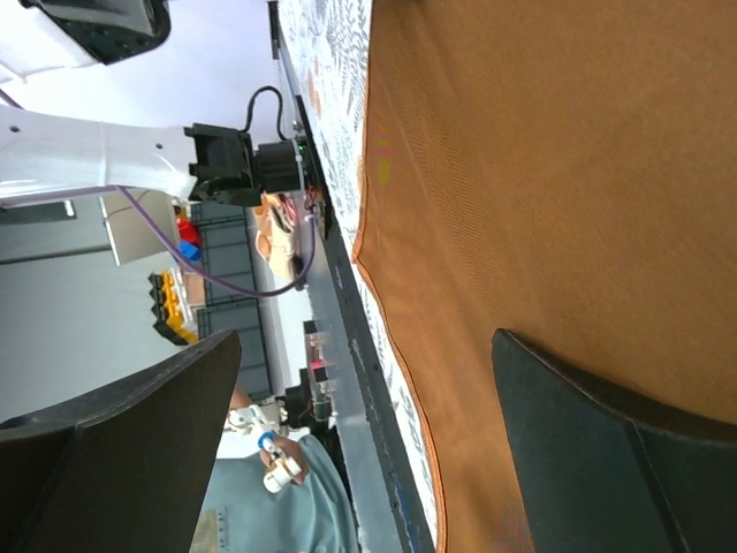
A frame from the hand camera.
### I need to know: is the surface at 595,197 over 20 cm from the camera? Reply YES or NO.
NO

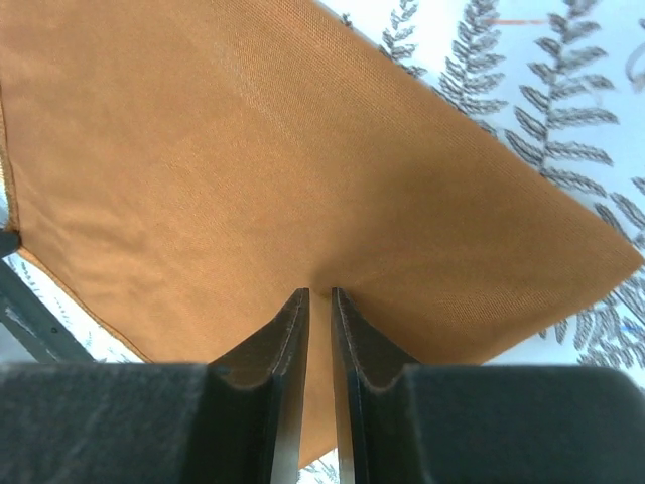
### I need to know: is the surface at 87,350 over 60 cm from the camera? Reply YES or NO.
NO

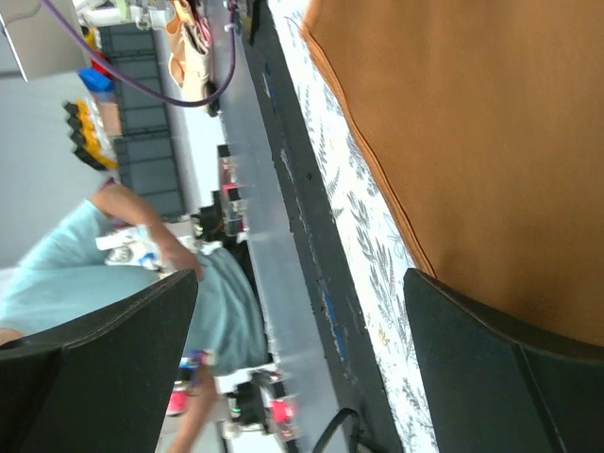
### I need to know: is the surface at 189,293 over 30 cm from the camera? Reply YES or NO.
NO

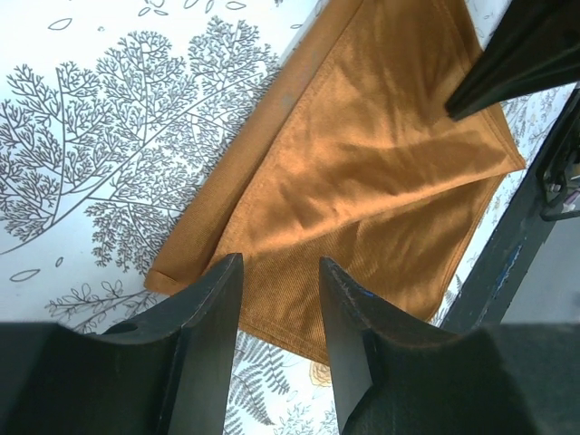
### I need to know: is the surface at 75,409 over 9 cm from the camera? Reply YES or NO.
NO

